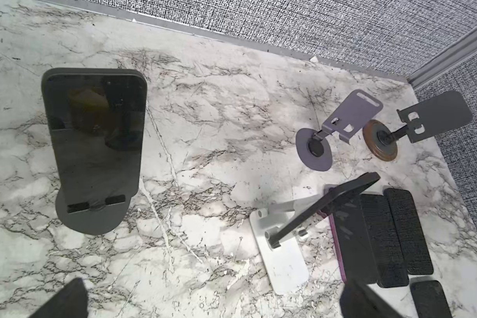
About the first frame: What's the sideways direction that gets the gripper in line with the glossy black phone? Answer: Left
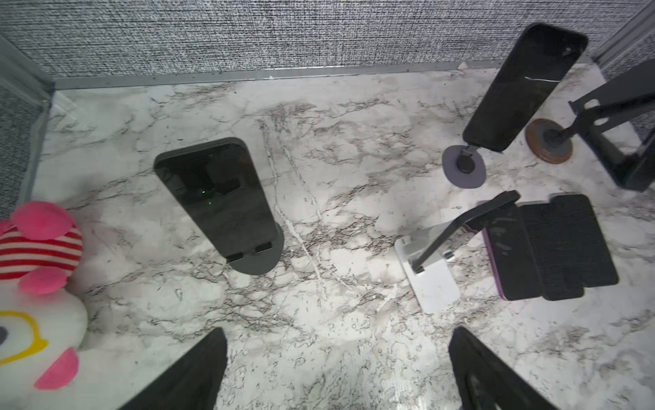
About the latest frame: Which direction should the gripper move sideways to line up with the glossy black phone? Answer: Left
